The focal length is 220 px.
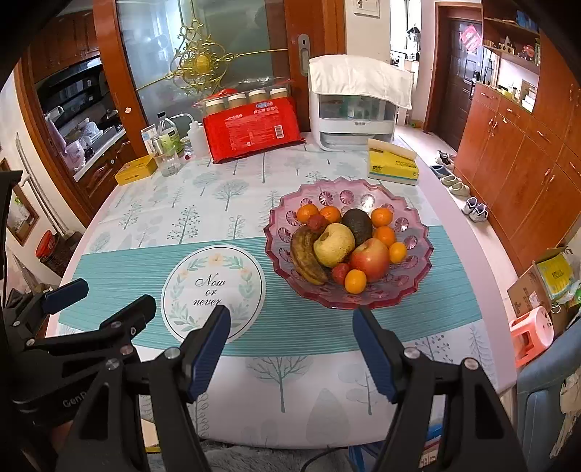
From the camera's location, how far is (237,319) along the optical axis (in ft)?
1.10

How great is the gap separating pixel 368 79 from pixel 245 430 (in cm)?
77.3

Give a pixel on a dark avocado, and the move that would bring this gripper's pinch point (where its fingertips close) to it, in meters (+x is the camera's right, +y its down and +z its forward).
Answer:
(358, 225), offset (0.114, -0.078, 0.238)

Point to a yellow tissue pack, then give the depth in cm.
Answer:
[392,165], 48.6 cm

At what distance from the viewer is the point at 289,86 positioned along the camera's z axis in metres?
0.57

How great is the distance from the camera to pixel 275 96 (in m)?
0.56

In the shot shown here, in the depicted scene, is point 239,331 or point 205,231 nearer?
point 239,331

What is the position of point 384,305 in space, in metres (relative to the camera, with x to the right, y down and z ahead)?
(0.119, 0.071, 0.261)

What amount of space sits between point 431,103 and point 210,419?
11.866 ft

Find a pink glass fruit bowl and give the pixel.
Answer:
(414,225)

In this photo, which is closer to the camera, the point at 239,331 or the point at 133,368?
the point at 133,368

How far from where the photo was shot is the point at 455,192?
1.58m

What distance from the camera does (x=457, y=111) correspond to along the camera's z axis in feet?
5.94

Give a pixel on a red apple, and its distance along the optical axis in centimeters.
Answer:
(370, 260), 31.3 centimeters

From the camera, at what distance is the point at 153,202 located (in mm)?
555

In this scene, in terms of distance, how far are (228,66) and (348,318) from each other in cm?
83.2

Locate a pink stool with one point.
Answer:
[534, 330]

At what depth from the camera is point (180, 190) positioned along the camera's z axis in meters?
0.57

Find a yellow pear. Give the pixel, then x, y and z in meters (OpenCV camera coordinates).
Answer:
(334, 245), at (0.066, -0.007, 0.332)

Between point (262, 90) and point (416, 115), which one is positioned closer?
point (262, 90)

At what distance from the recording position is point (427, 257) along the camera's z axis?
11.67 inches

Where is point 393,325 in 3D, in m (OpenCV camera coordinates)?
(0.160, 0.118, 0.307)

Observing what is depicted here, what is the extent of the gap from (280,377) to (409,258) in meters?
0.27
